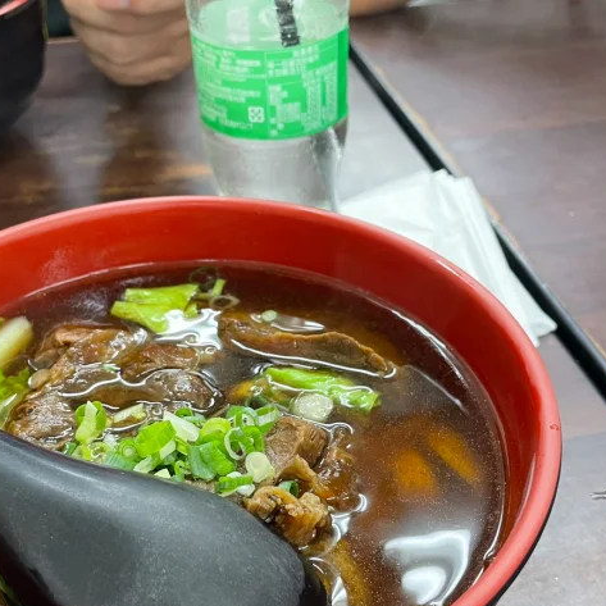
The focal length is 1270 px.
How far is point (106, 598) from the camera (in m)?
0.345
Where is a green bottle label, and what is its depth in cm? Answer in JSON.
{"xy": [273, 89], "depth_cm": 50.0}
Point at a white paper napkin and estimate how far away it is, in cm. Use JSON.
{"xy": [452, 233], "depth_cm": 53.4}
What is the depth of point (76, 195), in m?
0.585
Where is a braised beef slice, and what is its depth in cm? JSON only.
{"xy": [104, 382], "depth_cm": 44.3}
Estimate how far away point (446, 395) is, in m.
0.425
